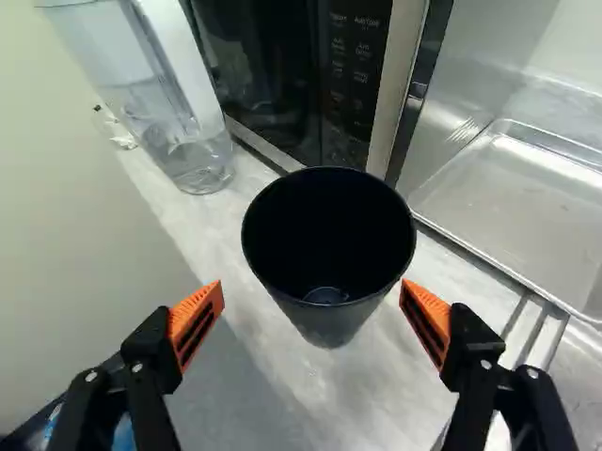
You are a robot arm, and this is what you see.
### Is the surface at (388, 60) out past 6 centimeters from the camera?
Yes

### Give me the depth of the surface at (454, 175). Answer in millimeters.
About 340 millimeters

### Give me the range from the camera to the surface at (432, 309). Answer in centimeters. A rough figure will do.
About 13 centimeters

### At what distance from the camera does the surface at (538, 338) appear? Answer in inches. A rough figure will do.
About 8 inches

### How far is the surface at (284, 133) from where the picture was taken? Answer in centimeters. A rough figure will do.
About 28 centimeters

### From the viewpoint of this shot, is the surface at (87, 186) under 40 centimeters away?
No

